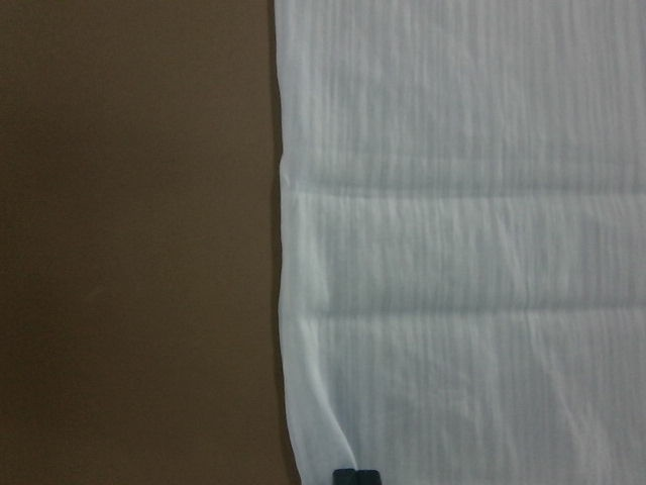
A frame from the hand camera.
I want to know how far the spot at (48, 452) is from the camera. Answer in centimetres. Format: JSON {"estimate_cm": 15.4}
Next, the distance between the spot at (48, 452) and the spot at (629, 66). Answer in centimetres. Format: JSON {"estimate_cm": 25.2}
Could you estimate how far the spot at (318, 110) is from the camera (centimetres)? Format: JSON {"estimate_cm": 17.2}
What's the distance to the spot at (464, 186) from the camera position (centimetres)? Format: JSON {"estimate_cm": 17.2}
Estimate the distance from the camera to the spot at (629, 66). Answer in centimetres. Format: JSON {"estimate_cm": 18.1}
How far would I have to move to get from the spot at (464, 186) to the spot at (64, 127) in a straight line (centimetres)? Format: JSON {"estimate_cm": 14.6}
